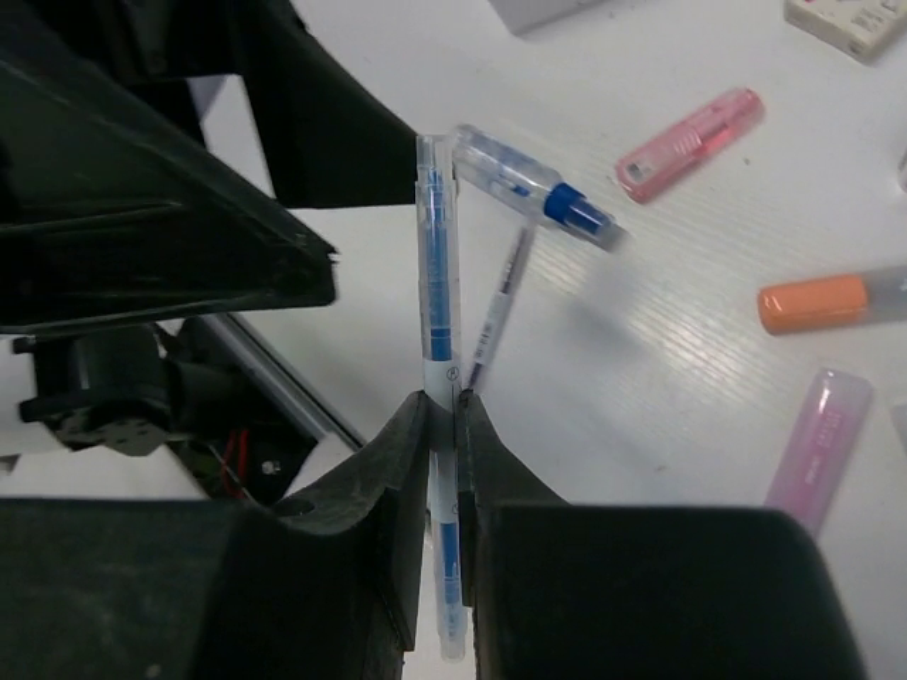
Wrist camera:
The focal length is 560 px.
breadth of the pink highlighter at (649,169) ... 26 millimetres
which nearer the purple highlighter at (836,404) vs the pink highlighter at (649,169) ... the purple highlighter
